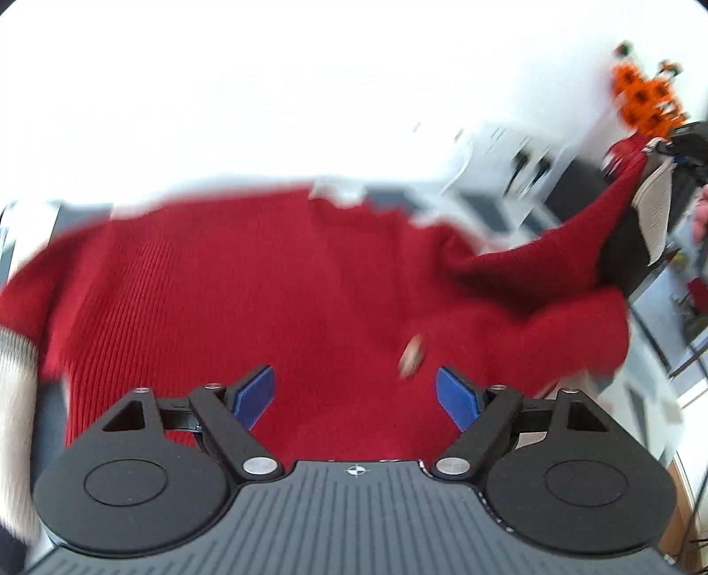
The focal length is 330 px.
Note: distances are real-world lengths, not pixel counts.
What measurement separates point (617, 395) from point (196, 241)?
543 mm

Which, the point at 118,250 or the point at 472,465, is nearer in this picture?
the point at 472,465

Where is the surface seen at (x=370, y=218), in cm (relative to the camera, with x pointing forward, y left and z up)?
(39.2, -1.6, 8.4)

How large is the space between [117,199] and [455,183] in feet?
1.773

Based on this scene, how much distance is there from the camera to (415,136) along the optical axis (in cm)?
44.4

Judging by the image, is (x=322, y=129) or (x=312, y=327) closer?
(x=312, y=327)

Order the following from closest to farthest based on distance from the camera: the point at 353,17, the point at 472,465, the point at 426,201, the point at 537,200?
the point at 472,465 < the point at 353,17 < the point at 426,201 < the point at 537,200

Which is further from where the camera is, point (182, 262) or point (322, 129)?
point (322, 129)

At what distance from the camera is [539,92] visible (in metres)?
0.443

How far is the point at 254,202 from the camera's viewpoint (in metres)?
0.366

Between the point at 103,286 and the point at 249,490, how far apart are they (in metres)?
0.288

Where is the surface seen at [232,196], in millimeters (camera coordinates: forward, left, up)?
(365, 150, 111)

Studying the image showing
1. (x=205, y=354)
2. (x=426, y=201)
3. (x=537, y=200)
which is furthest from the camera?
(x=537, y=200)

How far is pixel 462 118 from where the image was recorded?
1.459 feet

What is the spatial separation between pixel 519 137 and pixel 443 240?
334 mm

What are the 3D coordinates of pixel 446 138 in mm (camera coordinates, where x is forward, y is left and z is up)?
(464, -141, 236)

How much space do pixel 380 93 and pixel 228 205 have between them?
243mm

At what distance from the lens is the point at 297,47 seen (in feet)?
0.970

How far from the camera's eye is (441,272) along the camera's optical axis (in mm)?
339

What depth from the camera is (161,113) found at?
0.289m

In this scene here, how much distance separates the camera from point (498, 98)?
431 millimetres

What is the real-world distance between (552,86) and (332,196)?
0.466 metres

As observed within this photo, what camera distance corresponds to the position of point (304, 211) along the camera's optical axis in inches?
14.91
